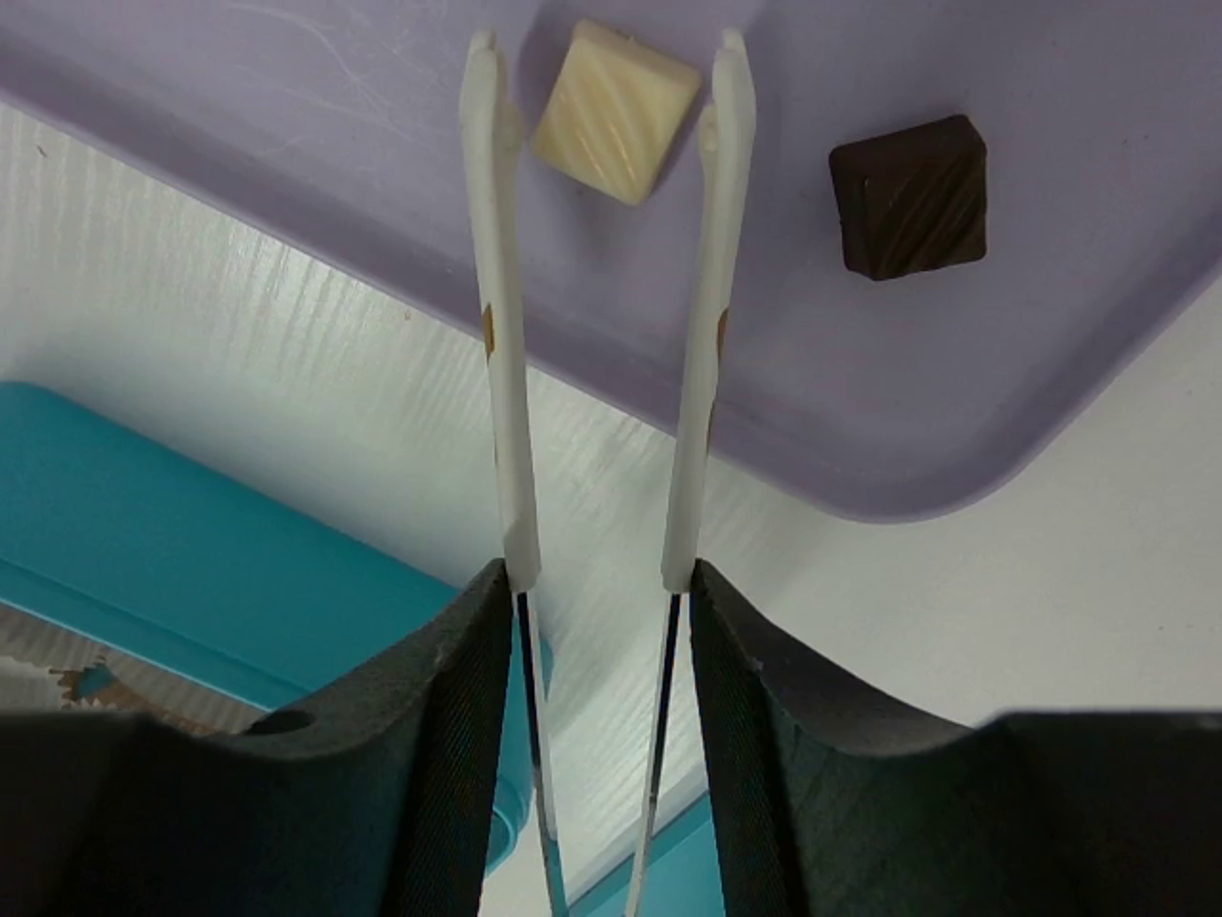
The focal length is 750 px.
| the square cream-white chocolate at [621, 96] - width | 2.4 centimeters |
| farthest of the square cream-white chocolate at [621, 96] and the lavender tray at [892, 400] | the lavender tray |
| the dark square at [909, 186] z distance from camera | 14.0 centimeters |
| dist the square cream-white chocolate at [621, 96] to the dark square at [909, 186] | 5.7 centimeters |
